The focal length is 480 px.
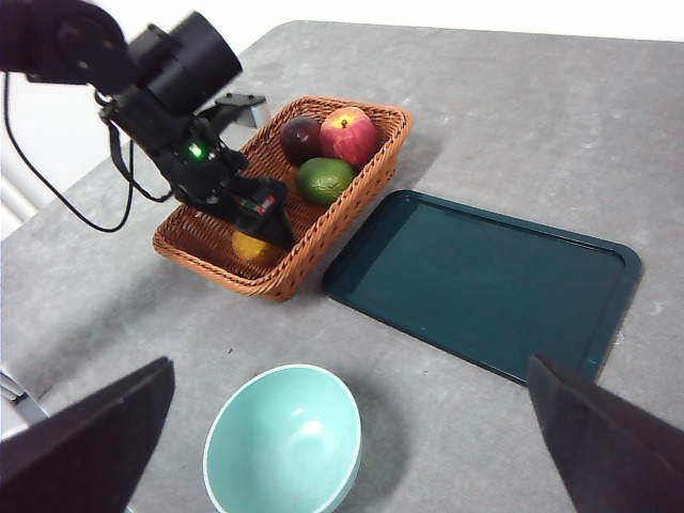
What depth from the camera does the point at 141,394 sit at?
0.348ft

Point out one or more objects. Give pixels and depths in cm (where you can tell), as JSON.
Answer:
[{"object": "basket", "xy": [283, 203]}, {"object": "table", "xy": [512, 95], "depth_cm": 63.0}, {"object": "bowl", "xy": [283, 445], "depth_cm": 40.1}, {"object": "yellow fruit", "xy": [255, 248], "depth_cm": 51.0}, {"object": "tray", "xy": [482, 283], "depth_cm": 45.3}]

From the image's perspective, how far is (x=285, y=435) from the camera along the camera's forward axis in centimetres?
40.4

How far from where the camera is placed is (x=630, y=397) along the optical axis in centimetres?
35.9

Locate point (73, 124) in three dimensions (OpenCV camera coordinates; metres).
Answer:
(-0.783, -0.369, 1.367)

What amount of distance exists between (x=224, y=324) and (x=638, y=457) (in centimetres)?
46.3

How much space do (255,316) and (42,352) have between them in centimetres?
26.1

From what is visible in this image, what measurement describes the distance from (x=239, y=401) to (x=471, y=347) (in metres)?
0.197

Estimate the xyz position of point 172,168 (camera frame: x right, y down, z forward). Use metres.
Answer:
(-0.153, -0.075, 0.417)

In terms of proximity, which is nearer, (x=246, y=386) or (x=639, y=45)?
(x=246, y=386)

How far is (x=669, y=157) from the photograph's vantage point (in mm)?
496

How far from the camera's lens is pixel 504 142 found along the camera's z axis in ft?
1.889

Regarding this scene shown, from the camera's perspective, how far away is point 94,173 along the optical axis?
2.577 feet

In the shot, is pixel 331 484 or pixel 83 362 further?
pixel 83 362

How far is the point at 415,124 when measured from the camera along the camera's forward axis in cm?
64.5

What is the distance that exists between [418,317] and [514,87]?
0.376 m

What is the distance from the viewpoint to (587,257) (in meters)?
0.441

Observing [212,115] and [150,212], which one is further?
[150,212]
